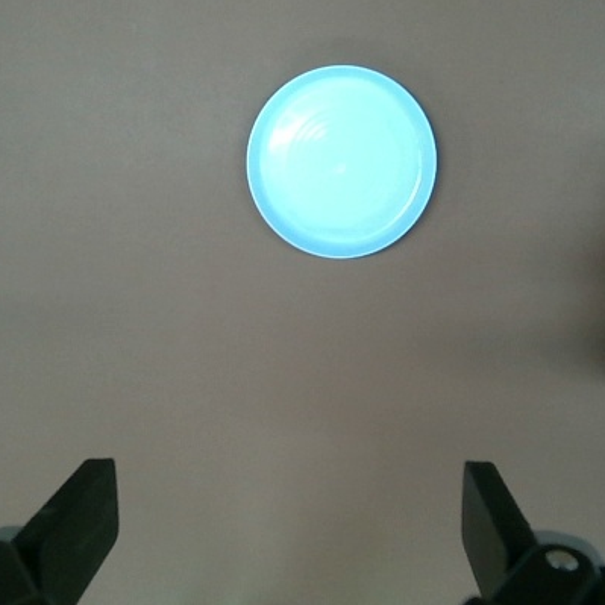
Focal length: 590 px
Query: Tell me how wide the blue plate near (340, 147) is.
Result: About 18.4 centimetres.
